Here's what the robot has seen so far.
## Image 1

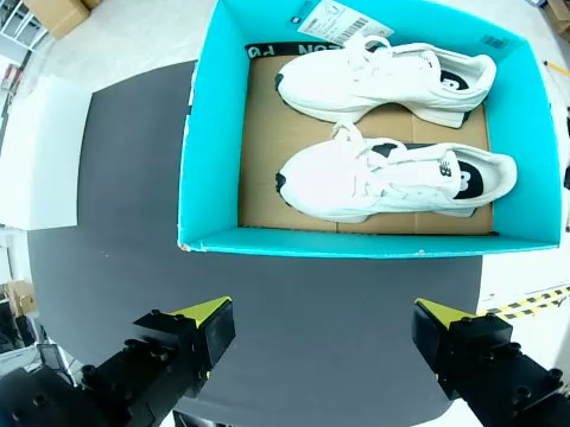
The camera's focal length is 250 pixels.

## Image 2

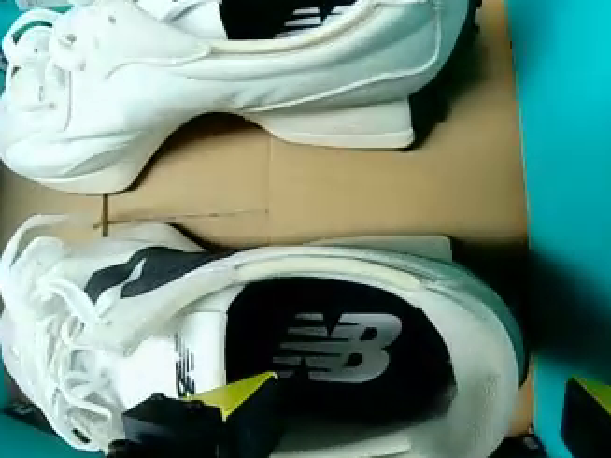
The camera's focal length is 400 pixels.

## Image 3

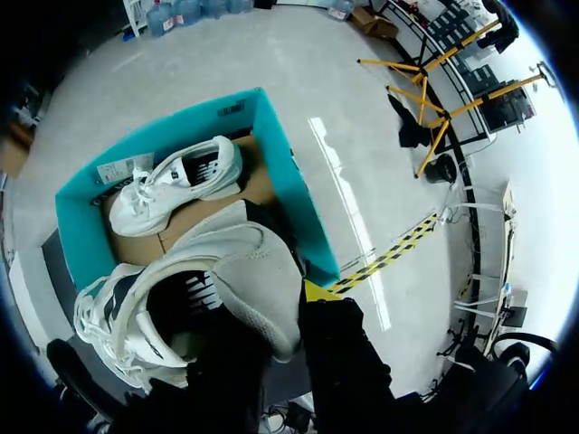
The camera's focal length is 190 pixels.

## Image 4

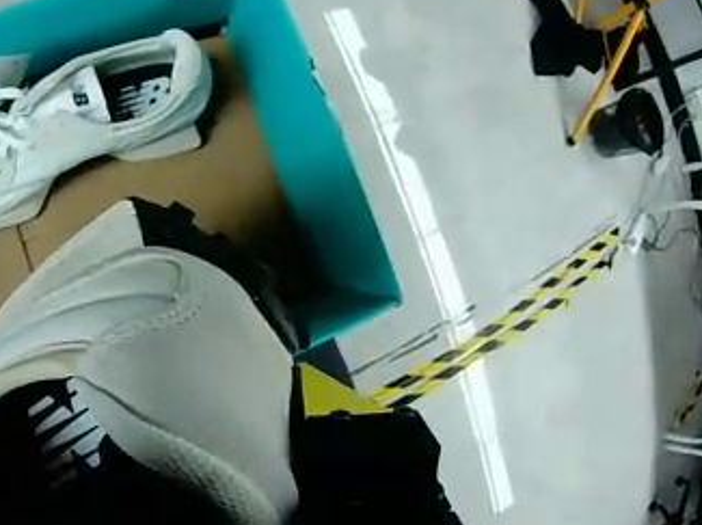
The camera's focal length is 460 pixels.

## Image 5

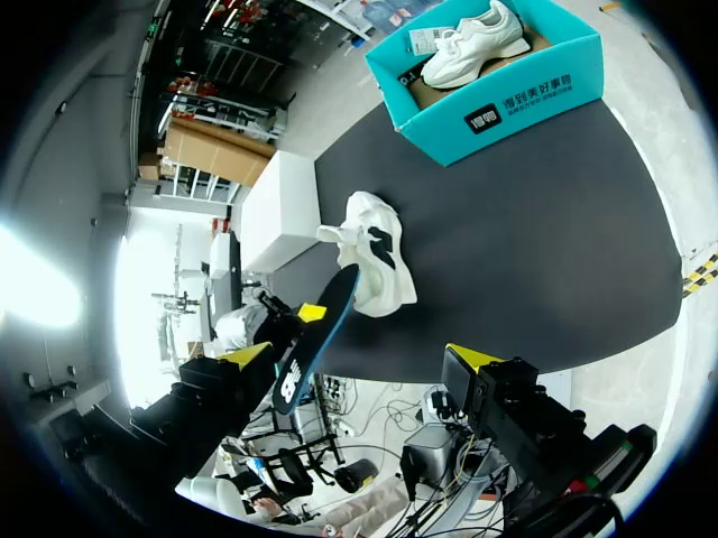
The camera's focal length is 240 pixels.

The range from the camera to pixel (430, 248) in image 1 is 19.6 cm.
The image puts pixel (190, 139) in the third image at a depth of 26.9 cm.
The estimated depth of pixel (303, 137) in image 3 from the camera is 122.6 cm.
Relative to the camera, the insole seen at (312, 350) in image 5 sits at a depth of 29.6 cm.
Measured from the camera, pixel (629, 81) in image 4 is 182.0 cm away.
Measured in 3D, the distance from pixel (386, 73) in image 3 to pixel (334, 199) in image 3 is 169.0 cm.
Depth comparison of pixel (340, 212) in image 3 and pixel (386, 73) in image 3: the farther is pixel (386, 73) in image 3.
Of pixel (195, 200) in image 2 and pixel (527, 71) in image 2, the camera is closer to pixel (527, 71) in image 2.
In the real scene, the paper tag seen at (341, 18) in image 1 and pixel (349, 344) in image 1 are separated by 45.9 cm, point to point.
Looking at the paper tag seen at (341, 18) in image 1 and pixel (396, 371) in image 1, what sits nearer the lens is the paper tag seen at (341, 18) in image 1.
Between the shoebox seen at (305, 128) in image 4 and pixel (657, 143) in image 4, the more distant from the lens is pixel (657, 143) in image 4.
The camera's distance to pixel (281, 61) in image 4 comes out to 31.9 cm.
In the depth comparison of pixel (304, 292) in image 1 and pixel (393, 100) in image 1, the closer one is pixel (393, 100) in image 1.
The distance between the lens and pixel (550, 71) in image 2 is 14.5 cm.
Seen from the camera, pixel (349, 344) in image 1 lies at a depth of 34.0 cm.
